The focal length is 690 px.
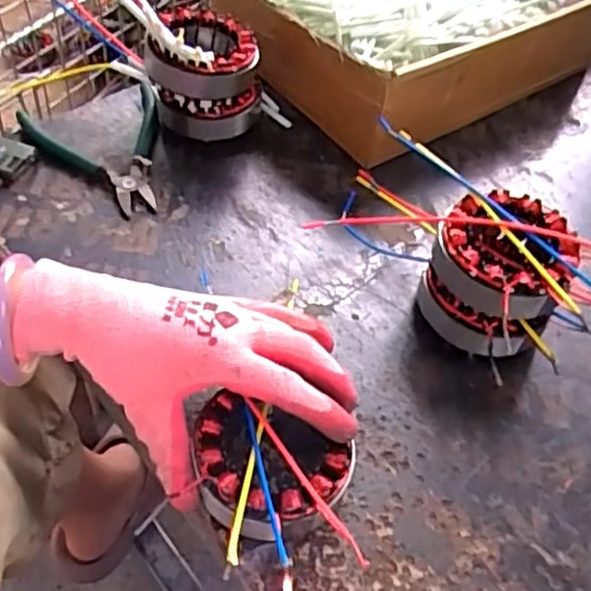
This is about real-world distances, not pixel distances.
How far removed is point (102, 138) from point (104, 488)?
350 millimetres

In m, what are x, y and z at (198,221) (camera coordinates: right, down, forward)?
(-0.073, -0.056, 0.521)

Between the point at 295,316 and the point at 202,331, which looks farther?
the point at 295,316

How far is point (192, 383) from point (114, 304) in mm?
57

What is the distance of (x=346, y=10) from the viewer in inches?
22.17

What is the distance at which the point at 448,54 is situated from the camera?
21.08 inches

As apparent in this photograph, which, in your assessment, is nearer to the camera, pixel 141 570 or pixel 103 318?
pixel 103 318

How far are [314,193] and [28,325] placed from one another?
27.4 centimetres

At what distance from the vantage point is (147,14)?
516mm

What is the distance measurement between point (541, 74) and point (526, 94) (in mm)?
22

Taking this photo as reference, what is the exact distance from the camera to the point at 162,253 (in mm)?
497

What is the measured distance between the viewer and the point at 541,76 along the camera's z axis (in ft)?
2.130

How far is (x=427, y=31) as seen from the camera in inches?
21.62

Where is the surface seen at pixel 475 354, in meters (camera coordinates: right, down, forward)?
(0.119, 0.039, 0.466)

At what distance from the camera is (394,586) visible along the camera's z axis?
369 millimetres

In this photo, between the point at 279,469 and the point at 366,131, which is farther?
the point at 366,131

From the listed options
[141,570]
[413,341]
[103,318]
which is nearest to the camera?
[103,318]

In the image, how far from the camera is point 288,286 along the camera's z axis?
1.601ft

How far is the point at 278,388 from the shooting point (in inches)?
14.14

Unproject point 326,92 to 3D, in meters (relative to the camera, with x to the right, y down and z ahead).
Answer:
(0.025, -0.165, 0.565)

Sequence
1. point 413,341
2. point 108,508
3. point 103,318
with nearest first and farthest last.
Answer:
point 103,318 → point 413,341 → point 108,508

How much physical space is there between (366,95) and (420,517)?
1.002 ft

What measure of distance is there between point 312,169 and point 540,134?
0.218m
